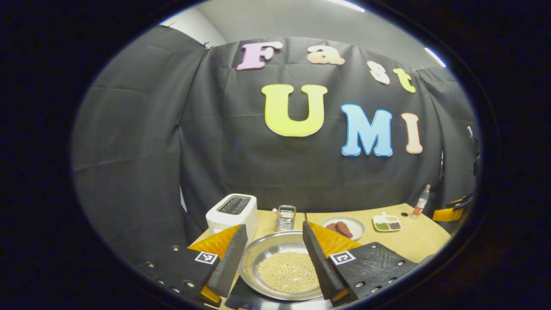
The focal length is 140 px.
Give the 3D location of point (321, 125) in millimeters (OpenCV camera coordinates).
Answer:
(233, -189, 646)

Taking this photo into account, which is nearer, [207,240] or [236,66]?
[207,240]

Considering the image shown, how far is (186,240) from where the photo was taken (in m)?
0.625

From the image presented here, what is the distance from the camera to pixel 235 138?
2.281ft

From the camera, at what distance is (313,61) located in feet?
1.930

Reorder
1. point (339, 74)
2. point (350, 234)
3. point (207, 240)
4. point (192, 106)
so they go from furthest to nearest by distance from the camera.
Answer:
point (192, 106), point (339, 74), point (350, 234), point (207, 240)

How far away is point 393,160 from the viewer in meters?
0.631

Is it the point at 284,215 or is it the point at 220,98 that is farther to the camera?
the point at 220,98

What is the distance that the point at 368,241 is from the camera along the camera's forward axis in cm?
37.4

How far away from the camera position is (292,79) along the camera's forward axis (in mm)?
621

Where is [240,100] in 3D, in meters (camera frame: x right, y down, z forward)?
(-0.185, -0.359, 0.662)

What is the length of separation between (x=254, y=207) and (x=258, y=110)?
518 mm

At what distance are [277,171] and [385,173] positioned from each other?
0.673 m

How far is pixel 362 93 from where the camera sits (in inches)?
23.23

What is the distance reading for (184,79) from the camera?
2.062 feet

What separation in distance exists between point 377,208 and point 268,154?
82.8 centimetres

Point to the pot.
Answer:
(280, 270)

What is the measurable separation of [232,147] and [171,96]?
22.57 inches
